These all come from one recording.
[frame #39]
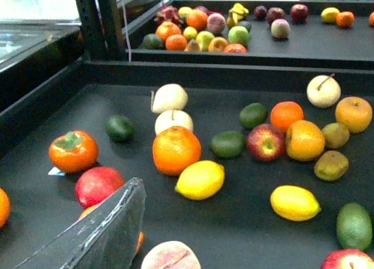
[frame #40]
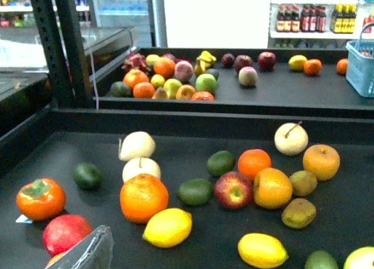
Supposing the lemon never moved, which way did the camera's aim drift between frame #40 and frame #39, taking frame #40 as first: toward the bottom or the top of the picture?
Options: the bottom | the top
the bottom

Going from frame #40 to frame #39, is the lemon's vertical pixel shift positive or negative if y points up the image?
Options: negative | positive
positive

